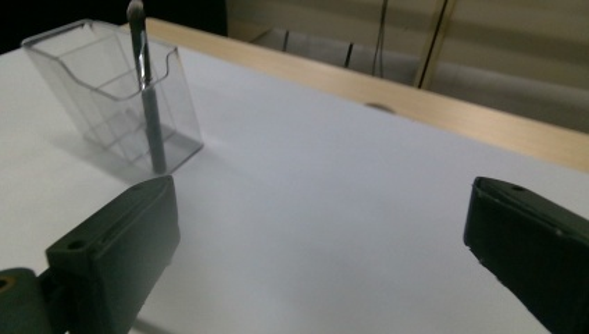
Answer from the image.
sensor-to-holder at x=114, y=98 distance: 213 mm
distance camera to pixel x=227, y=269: 212 mm
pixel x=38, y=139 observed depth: 315 mm
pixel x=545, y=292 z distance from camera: 68 mm
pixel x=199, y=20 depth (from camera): 1184 mm
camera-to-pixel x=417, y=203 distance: 249 mm
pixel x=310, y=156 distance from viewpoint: 291 mm
